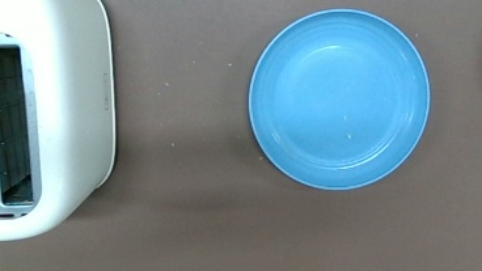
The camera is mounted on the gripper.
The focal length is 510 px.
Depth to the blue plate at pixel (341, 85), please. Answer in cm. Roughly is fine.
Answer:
57
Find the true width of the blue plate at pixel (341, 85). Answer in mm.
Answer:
198
